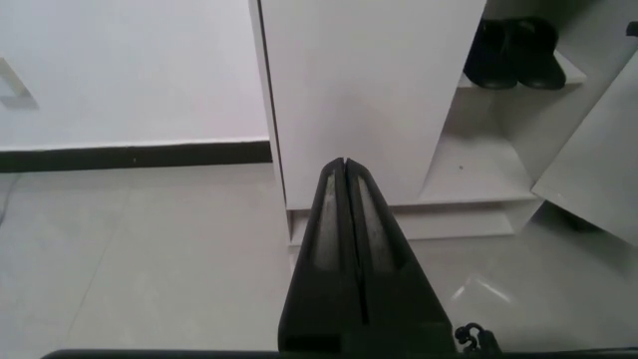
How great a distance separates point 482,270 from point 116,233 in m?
0.73

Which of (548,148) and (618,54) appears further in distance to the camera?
(548,148)

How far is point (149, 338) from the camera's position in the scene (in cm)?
53.7

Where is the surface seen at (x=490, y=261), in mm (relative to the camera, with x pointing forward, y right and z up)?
(631, 343, -151)

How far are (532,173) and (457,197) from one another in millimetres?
148

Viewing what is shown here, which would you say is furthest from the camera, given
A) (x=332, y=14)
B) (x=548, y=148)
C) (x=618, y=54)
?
(x=548, y=148)

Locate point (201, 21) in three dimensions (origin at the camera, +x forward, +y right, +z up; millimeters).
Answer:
(554, -195, 280)

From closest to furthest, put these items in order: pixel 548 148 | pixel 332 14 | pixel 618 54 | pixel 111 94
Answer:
pixel 332 14, pixel 618 54, pixel 548 148, pixel 111 94

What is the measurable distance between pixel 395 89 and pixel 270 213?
1.318ft

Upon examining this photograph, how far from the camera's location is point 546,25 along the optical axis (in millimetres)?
470

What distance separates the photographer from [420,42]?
13.59 inches

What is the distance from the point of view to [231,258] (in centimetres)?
62.8

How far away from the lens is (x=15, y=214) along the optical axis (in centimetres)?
69.3

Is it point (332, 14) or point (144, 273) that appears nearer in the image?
point (332, 14)

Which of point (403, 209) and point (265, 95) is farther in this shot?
point (403, 209)

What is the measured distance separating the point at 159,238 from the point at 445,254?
1.878 ft

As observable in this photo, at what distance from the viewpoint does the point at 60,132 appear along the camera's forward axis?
0.70m

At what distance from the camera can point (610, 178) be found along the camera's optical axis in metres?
0.46

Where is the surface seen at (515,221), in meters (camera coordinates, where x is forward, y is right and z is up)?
(0.650, 0.405, -0.076)

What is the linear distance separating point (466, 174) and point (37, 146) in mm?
907

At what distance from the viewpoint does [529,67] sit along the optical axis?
0.45 m

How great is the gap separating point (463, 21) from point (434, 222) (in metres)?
0.42

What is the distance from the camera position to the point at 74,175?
759 millimetres
